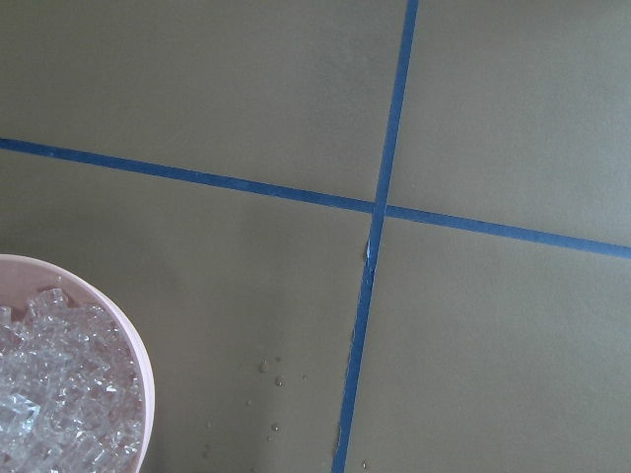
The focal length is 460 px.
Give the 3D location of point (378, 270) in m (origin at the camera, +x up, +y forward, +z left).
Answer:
(-0.030, 0.391, -0.053)

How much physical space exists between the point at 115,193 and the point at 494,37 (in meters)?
0.372

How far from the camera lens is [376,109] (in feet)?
1.352

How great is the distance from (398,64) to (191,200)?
0.737ft

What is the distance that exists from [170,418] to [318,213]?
20.8 cm

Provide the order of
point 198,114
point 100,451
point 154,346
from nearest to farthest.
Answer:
point 100,451
point 154,346
point 198,114

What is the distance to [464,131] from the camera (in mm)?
411

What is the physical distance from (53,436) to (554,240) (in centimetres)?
41.9

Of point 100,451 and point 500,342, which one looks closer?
point 100,451

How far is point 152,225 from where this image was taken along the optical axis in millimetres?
392

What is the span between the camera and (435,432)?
1.225 feet

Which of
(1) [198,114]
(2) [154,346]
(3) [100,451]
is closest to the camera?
(3) [100,451]

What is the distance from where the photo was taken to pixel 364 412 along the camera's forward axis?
37.4 cm

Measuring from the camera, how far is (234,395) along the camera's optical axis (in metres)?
0.373

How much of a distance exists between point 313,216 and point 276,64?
145 mm

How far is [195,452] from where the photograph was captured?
366 millimetres

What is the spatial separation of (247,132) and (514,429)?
33.8cm

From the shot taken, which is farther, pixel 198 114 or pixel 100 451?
pixel 198 114

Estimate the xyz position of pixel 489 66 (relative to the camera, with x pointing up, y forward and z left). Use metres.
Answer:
(0.156, 0.421, -0.160)

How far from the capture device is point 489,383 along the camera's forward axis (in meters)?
0.380

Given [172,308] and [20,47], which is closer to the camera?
[172,308]

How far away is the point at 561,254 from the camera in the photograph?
39.7cm

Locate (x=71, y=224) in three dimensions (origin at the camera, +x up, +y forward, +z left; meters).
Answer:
(0.009, 0.390, 0.210)
